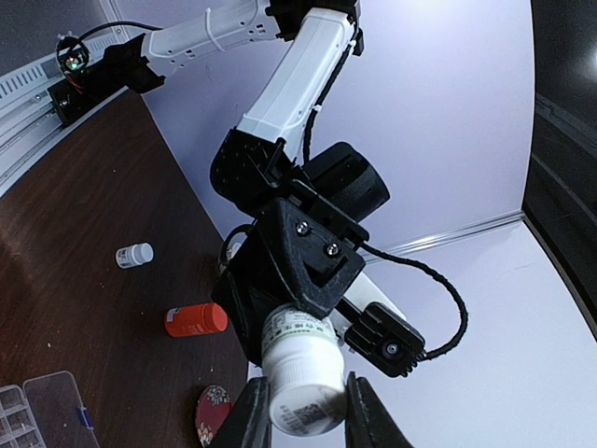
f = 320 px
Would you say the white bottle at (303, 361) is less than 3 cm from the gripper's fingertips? Yes
